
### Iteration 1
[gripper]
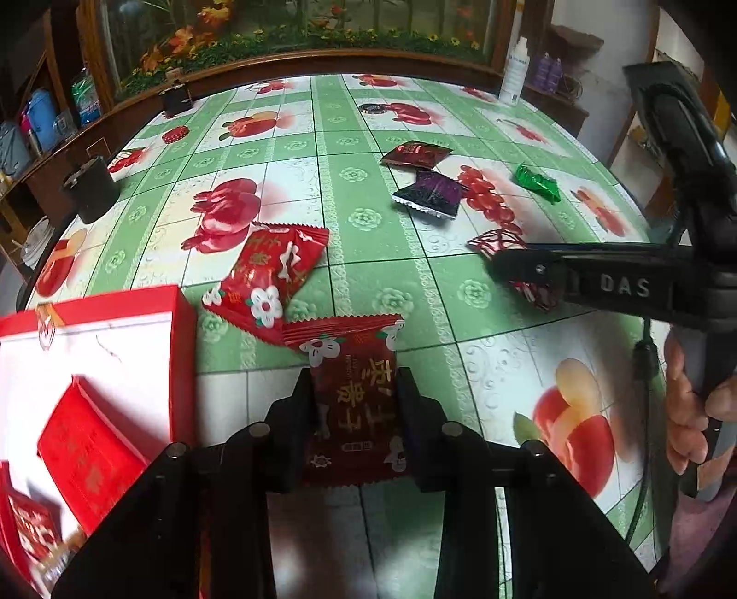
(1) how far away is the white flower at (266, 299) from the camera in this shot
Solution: 0.128 meters
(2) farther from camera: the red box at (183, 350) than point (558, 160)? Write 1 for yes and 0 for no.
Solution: 0
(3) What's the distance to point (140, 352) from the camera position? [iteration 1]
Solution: 0.125 meters

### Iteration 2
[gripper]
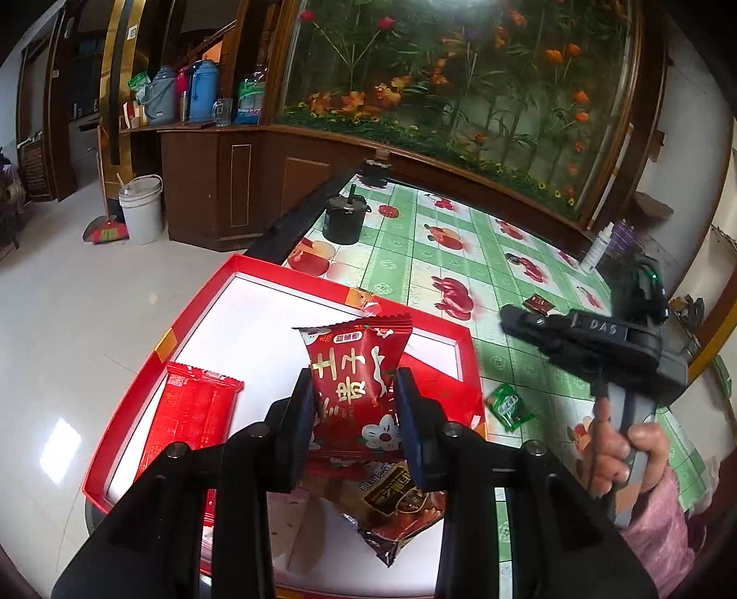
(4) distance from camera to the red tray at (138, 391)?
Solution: 0.151 meters
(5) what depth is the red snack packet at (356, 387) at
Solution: 0.102 meters
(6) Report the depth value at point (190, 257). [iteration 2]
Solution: 1.458 meters
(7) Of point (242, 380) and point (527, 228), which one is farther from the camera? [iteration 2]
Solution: Point (527, 228)
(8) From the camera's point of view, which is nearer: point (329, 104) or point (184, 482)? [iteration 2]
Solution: Point (184, 482)
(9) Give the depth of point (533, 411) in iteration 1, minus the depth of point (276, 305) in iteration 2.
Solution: -0.156 meters
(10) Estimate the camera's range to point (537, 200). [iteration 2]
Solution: 1.221 meters
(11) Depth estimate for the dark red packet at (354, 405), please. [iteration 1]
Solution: 0.104 meters
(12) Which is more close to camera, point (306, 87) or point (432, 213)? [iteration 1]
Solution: Point (432, 213)
